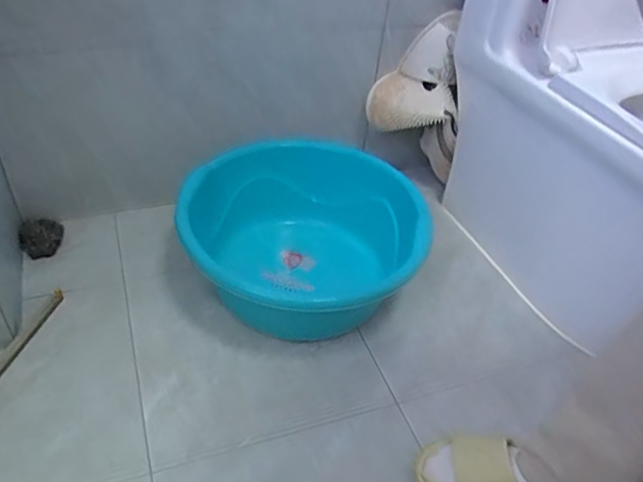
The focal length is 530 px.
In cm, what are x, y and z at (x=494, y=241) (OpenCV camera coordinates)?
(40.1, 0.1, 126.5)

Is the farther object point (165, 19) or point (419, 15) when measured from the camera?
point (419, 15)

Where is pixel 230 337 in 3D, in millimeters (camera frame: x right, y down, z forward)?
(-167, 177, 969)

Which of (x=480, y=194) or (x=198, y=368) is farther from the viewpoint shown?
(x=480, y=194)

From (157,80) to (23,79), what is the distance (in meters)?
0.252

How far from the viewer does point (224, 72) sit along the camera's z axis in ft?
3.670

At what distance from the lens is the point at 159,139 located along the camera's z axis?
1.195 meters

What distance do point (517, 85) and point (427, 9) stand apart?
25.1 centimetres

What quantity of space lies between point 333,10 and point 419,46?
0.211 meters

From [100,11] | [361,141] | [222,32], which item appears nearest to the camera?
[100,11]

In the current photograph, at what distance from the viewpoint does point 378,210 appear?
3.574 ft

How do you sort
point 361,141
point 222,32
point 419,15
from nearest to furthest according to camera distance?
1. point 222,32
2. point 419,15
3. point 361,141

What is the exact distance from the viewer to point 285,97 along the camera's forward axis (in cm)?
121.9

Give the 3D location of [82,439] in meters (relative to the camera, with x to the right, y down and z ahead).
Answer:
(-0.358, 0.297, 0.777)

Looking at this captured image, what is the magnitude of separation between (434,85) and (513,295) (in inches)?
19.24

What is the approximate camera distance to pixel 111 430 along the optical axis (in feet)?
2.606

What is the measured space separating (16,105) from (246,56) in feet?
1.501

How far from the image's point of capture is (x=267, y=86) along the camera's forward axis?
1.191m

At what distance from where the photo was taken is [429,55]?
1.186 m

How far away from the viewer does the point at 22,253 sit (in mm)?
1019

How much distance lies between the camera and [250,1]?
1033 mm

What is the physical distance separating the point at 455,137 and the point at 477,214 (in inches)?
7.32
